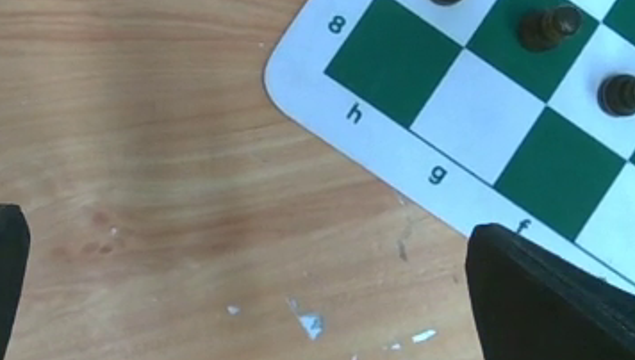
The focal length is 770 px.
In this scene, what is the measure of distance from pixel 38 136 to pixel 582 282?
0.211 metres

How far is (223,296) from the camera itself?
280 mm

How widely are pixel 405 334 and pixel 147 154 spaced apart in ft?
0.378

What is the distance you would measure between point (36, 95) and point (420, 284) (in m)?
0.156

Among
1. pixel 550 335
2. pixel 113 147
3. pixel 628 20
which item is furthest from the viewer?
pixel 628 20

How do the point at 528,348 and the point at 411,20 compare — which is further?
the point at 411,20

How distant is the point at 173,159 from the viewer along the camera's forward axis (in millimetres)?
276

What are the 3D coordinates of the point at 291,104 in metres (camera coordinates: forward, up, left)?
(0.280, 0.028, 0.010)

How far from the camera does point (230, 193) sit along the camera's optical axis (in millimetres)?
279

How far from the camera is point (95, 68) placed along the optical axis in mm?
271

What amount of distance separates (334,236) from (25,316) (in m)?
0.115

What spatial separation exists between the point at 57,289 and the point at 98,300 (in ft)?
0.050

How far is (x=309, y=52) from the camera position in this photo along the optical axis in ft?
0.919

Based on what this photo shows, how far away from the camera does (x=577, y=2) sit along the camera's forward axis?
0.292 metres

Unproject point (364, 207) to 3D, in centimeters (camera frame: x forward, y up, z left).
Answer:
(28.6, -1.0, -1.6)

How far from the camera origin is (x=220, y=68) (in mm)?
277

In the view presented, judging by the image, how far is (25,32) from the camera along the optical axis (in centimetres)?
26.8

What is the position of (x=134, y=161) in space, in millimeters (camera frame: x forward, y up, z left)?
(274, 7, 67)

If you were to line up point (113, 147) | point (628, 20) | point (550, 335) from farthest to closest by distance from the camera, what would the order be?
point (628, 20)
point (113, 147)
point (550, 335)

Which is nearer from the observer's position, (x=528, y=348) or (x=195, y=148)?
(x=528, y=348)

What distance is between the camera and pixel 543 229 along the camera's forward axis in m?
0.294

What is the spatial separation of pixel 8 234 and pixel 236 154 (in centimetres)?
14.8
